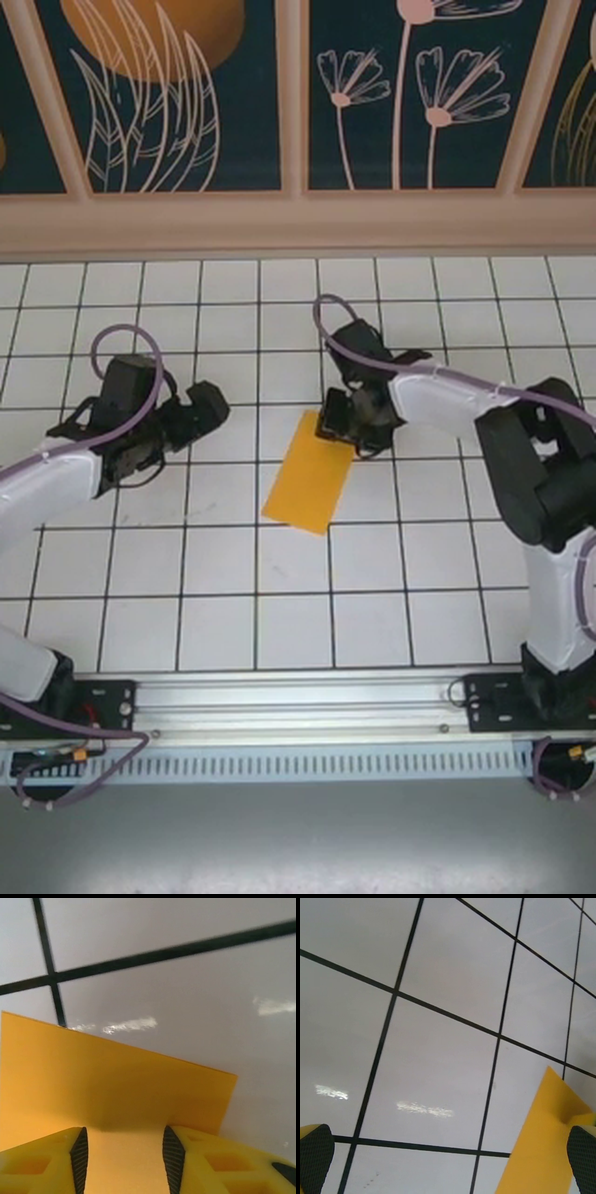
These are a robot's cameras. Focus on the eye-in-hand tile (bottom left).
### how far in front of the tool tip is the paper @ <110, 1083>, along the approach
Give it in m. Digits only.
0.010

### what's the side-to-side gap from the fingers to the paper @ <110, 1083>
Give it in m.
0.006 to the left

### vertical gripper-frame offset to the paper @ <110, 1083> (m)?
0.018 up

